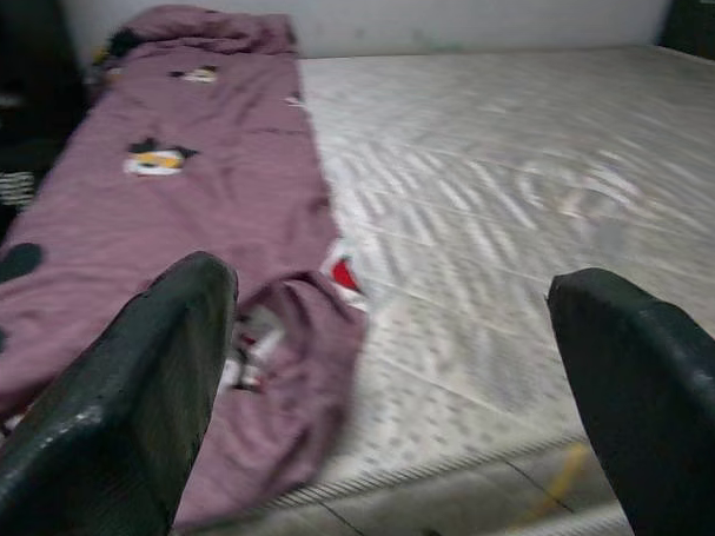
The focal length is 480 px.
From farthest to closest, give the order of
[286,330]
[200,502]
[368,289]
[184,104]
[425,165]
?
1. [184,104]
2. [425,165]
3. [368,289]
4. [286,330]
5. [200,502]

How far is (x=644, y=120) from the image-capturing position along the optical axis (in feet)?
3.342

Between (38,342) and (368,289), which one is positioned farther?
(368,289)

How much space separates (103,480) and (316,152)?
79.3cm

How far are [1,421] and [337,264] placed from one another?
12.56 inches

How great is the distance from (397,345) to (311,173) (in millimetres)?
355

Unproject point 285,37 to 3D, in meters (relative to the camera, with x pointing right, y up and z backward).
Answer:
(-0.197, 0.634, -1.295)

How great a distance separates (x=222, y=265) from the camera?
0.095 m

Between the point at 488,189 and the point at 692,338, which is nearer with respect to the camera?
the point at 692,338

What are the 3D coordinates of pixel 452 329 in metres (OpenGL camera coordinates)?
(0.098, -0.062, -0.491)

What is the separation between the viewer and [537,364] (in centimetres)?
45.3

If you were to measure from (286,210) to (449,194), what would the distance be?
10.11 inches

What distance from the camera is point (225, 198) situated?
0.662 metres

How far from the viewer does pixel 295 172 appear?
2.387ft

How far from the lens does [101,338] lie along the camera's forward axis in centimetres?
6.6

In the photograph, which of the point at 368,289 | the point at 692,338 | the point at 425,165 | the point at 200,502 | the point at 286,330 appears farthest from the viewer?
the point at 425,165

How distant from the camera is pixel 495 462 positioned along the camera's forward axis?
37.4cm

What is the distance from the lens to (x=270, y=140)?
33.02 inches

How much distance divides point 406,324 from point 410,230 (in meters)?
0.187

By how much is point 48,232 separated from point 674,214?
2.780 ft

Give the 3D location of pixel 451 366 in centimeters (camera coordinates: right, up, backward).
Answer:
(8.8, -9.2, -44.9)

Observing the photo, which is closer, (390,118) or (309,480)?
(309,480)

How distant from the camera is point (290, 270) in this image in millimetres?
370
